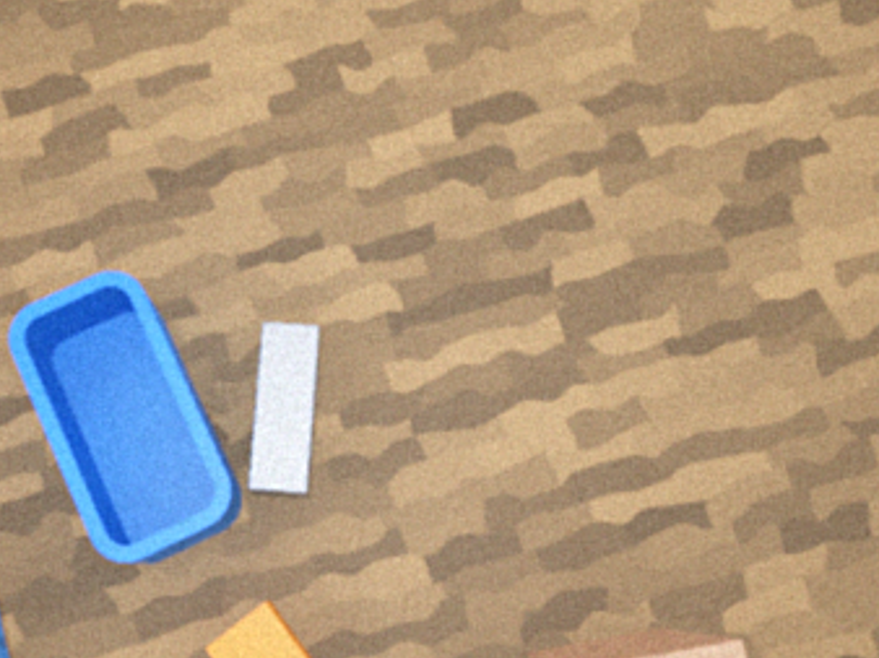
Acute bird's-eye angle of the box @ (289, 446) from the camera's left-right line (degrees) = 87
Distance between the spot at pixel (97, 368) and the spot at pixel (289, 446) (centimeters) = 10.6
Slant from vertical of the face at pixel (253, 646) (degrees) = 90
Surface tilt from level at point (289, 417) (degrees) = 0
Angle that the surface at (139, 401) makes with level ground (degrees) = 0
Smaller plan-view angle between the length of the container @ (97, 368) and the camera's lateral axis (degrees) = 63
